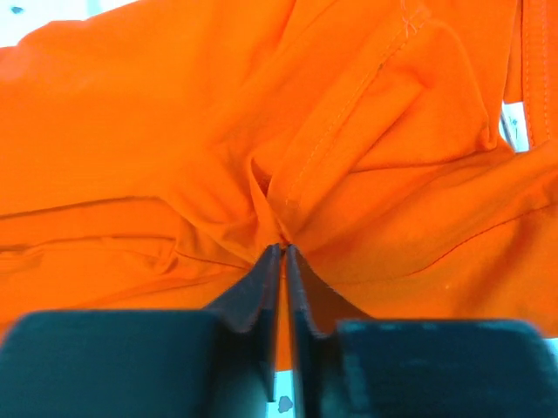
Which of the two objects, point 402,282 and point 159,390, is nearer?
point 159,390

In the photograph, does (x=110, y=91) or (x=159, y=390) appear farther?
(x=110, y=91)

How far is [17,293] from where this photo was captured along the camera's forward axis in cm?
20.5

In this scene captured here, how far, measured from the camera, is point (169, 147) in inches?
7.66

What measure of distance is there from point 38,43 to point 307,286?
0.711 ft

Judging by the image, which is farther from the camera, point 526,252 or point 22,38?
point 22,38

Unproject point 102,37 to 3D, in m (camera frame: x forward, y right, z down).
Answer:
(0.195, -0.106, -0.102)

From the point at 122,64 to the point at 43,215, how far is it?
0.338ft

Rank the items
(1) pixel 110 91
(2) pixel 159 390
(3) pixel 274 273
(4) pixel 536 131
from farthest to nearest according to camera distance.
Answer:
(1) pixel 110 91, (4) pixel 536 131, (3) pixel 274 273, (2) pixel 159 390

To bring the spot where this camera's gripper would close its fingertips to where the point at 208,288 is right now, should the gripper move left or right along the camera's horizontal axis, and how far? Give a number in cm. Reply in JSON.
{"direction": "left", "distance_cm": 4.2}

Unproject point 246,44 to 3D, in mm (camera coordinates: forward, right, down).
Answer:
(188, -22, -94)

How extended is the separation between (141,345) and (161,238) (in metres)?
0.176

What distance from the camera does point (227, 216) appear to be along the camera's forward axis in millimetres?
190

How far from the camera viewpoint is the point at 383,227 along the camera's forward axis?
17.6 cm

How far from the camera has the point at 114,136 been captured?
19.8cm

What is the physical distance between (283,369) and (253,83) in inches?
6.23

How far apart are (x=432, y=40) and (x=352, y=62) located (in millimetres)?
39

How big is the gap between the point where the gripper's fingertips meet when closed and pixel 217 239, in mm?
50

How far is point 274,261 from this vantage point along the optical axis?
14.0 cm

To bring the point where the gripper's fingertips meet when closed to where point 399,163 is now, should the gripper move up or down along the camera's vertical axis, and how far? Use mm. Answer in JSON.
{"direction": "up", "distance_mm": 45}

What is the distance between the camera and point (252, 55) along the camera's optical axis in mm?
189

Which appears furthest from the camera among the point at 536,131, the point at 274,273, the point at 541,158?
the point at 536,131

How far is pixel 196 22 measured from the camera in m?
0.189

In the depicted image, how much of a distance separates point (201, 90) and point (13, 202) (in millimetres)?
129

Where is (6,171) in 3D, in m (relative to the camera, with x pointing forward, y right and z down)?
(0.200, -0.165, -0.025)

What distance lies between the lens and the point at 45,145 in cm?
20.0

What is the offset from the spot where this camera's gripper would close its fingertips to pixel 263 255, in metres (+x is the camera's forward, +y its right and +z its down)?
(-0.008, -0.008, -0.001)
